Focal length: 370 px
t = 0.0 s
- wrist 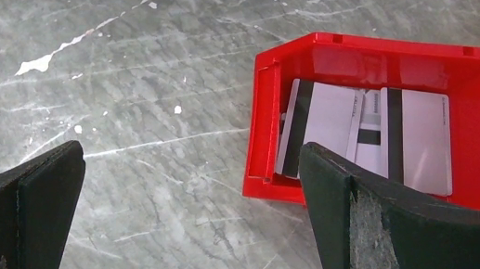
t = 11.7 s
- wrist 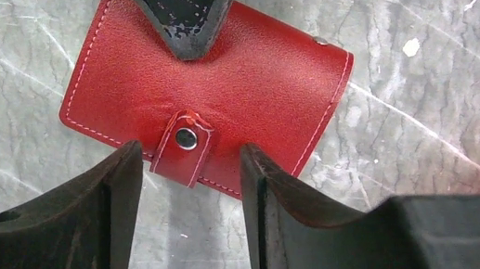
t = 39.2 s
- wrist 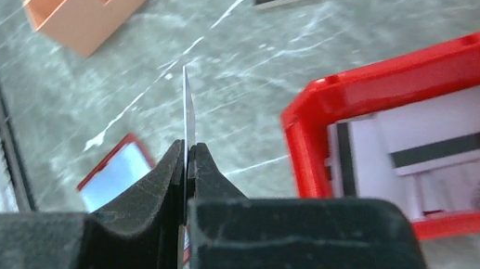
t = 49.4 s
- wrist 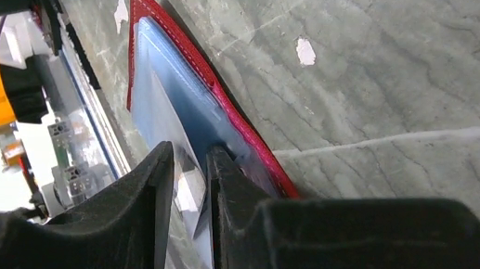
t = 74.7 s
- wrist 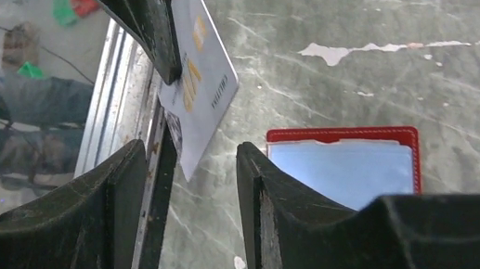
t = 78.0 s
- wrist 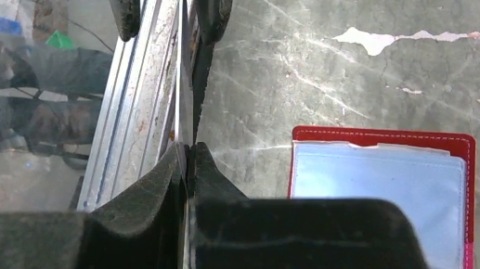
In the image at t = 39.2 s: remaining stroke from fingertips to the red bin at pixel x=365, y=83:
0.102 m
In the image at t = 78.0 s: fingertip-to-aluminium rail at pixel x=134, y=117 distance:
0.211 m
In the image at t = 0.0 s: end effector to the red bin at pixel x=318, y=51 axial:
0.121 m
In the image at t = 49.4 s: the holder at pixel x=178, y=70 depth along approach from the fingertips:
0.021 m
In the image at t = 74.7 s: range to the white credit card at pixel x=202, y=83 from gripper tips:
0.033 m
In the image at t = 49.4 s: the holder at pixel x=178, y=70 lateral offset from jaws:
Left by 0.007 m
